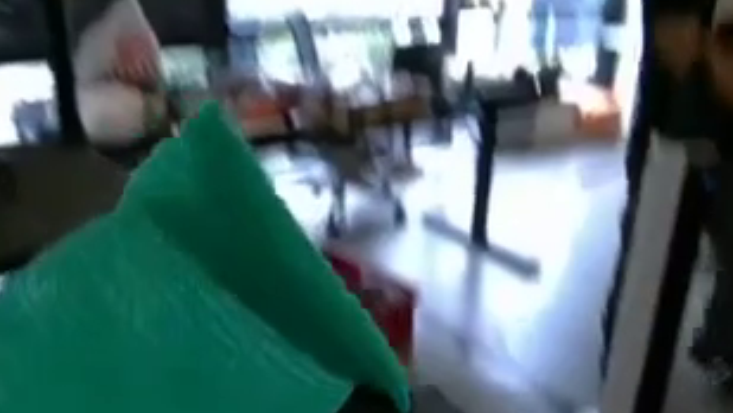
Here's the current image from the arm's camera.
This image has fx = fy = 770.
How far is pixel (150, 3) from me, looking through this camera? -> 3.44 m.
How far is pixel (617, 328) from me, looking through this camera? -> 2.15 m.
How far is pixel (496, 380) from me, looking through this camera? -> 2.57 m.
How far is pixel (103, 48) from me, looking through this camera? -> 3.27 m.
